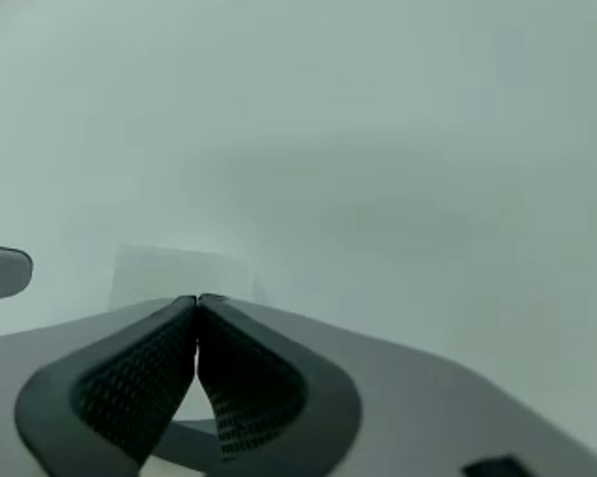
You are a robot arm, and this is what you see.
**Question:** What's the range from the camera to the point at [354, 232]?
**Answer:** It's roughly 237 mm from the lens.

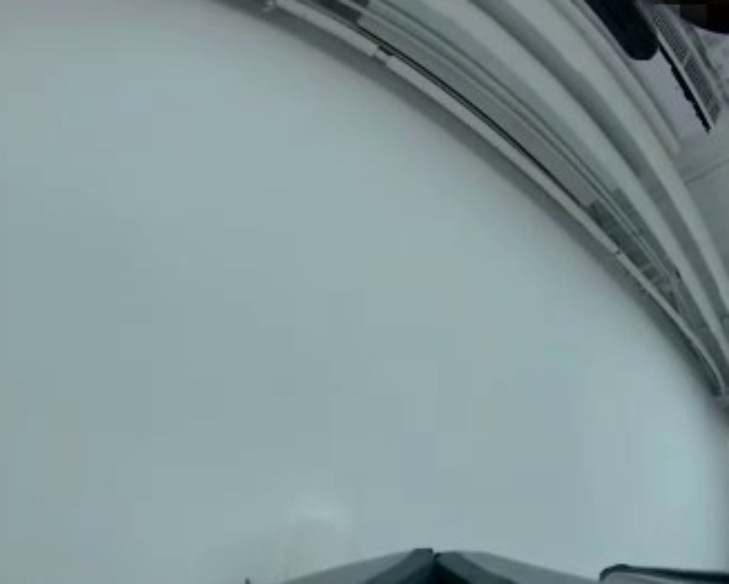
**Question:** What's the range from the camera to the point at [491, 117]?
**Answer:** It's roughly 1352 mm from the lens.

